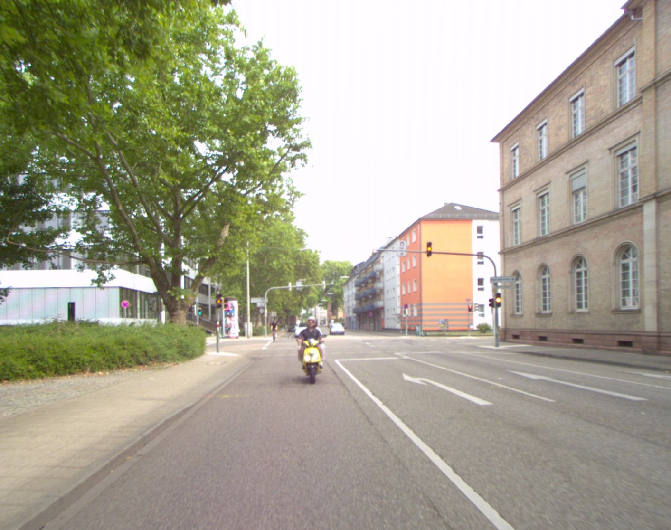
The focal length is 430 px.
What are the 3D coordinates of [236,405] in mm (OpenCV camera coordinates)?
(-2041, 2877, 8442)

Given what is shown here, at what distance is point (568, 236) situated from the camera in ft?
75.4

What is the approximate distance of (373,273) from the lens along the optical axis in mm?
73268

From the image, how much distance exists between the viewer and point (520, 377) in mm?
11849

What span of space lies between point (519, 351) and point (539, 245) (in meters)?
6.45

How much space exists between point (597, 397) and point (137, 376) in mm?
12075

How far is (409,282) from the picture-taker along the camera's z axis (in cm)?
5185

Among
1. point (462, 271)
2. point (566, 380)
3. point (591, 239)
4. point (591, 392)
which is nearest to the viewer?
point (591, 392)

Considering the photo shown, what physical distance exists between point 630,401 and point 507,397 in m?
2.10

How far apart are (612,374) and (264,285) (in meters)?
40.9

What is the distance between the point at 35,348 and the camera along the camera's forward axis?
1147 cm

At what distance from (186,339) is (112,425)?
423 inches

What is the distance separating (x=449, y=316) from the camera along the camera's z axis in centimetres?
4599

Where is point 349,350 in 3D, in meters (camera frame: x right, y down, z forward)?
(0.71, 4.77, 23.53)

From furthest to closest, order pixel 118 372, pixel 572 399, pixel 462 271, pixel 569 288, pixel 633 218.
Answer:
pixel 462 271 → pixel 569 288 → pixel 633 218 → pixel 118 372 → pixel 572 399

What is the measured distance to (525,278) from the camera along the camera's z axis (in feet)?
87.9

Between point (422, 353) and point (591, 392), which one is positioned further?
point (422, 353)

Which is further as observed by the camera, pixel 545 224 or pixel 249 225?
pixel 545 224

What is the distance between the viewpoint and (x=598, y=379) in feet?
37.7

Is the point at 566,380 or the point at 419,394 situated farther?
the point at 566,380

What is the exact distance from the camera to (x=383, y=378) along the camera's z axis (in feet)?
39.9

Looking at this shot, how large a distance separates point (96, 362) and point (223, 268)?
30.7ft

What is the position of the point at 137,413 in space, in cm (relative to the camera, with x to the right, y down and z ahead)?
(-364, 270, 738)
